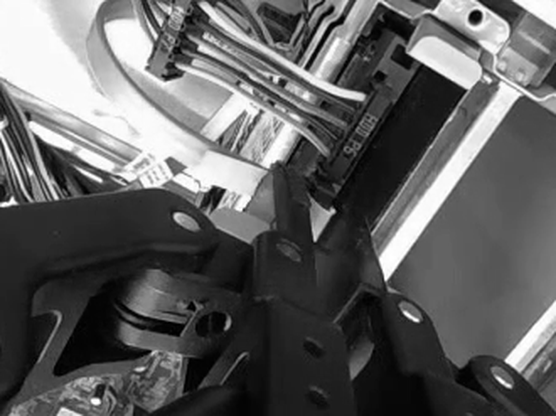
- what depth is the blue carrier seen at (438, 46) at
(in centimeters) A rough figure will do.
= 15
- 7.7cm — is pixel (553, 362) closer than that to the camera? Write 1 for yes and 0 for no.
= 0
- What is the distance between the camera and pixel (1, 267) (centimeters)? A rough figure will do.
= 8
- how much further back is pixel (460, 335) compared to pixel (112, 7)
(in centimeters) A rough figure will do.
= 7
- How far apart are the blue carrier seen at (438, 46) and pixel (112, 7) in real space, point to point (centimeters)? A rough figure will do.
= 8
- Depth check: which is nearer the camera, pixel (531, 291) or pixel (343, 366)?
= pixel (343, 366)
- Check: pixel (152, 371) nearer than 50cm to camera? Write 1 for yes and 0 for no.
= 1
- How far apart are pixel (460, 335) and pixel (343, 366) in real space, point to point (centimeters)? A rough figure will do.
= 16
